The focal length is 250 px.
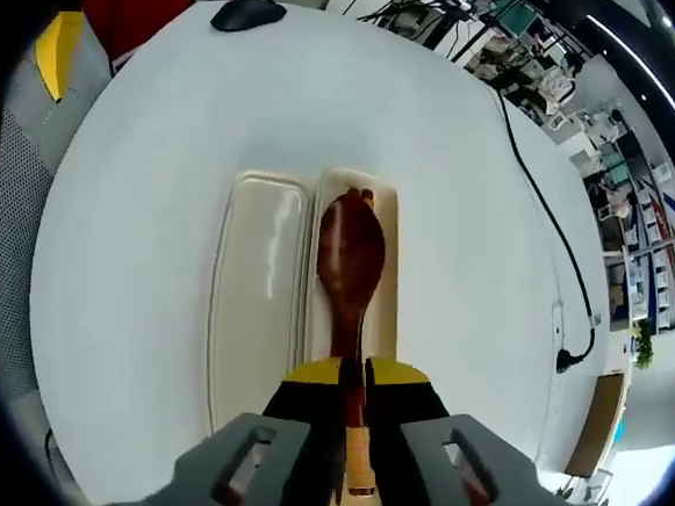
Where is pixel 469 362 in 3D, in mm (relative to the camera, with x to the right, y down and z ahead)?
(110, 93, 169)

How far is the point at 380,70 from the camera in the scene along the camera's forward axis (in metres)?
0.23

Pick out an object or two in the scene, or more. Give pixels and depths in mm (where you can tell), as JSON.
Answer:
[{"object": "dark mouse", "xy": [243, 13]}, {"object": "brown wooden spoon", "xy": [350, 257], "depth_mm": 131}, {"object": "pale cutlery case", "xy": [263, 286], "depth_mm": 136}, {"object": "white table", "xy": [141, 210], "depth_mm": 120}]

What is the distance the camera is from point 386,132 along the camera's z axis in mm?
200

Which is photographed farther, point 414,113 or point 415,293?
point 414,113

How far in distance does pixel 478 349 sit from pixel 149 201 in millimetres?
276

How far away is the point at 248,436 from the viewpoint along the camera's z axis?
0.05 metres

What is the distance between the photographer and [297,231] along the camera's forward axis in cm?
15.0

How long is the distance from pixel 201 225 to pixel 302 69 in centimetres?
18.3

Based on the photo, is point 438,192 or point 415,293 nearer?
point 415,293

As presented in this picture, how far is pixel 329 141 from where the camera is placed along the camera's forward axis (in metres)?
0.18

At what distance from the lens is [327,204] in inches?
6.09

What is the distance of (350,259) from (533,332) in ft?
0.83

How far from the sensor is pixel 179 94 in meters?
0.14

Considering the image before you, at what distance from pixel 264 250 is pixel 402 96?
0.22 metres

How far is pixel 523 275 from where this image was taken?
0.22m

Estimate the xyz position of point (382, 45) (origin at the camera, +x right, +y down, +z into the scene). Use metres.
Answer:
(0.061, -0.302, 0.258)

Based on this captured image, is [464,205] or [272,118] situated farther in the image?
[464,205]
